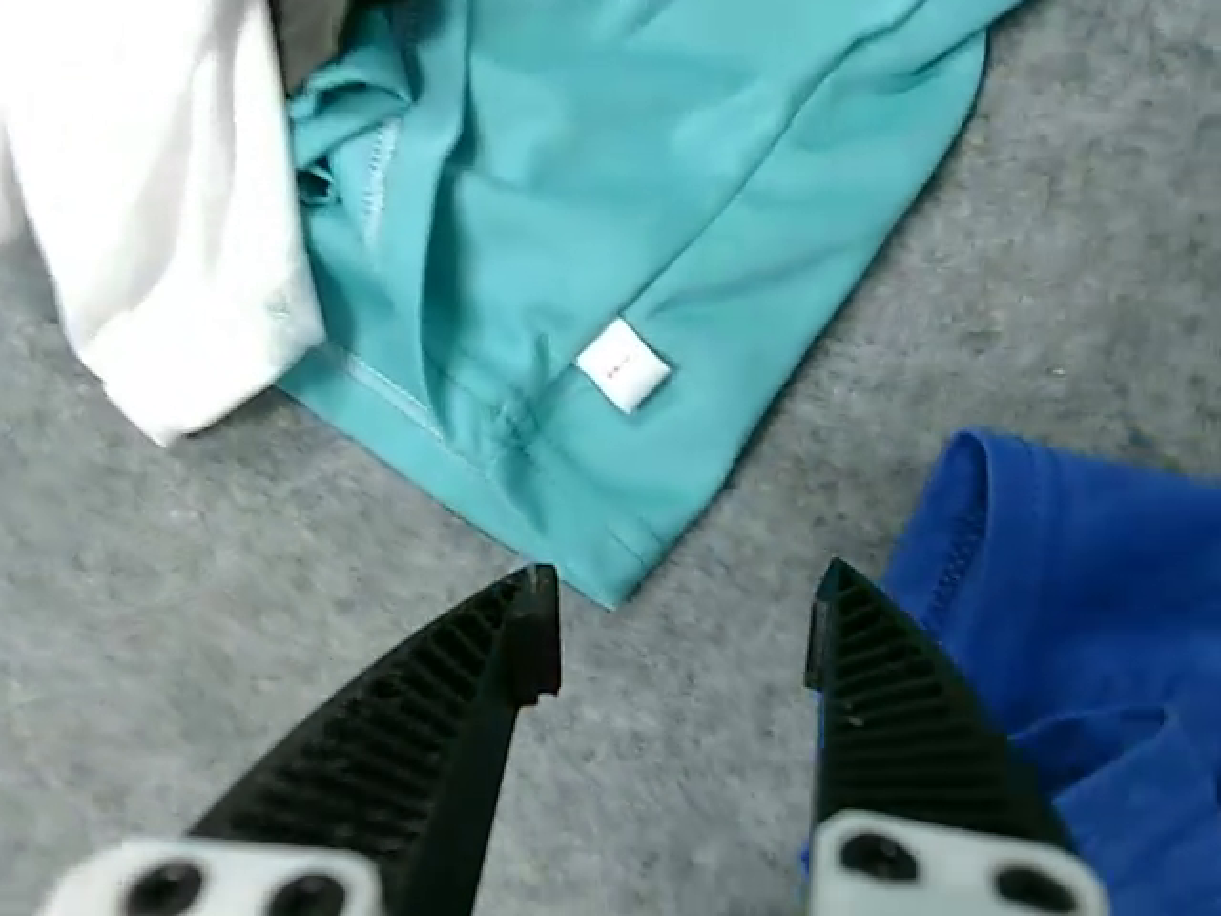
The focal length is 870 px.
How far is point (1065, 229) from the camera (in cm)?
18.6
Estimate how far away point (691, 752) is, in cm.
19.9
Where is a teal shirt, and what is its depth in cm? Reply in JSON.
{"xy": [531, 172], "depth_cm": 20.3}
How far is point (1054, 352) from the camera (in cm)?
18.6
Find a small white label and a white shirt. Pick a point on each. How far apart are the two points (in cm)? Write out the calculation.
Small white label: pixel (620, 363), depth ≈ 19.9 cm
White shirt: pixel (145, 170), depth ≈ 21.1 cm
Difference in the image plane ≈ 12.4 cm
Depth difference = 21.1 - 19.9 = 1.2 cm
Straight-line distance = sqrt(difference in the image plane^2 + depth difference^2) = sqrt(12.4^2 + 1.2^2) = 12.5 cm
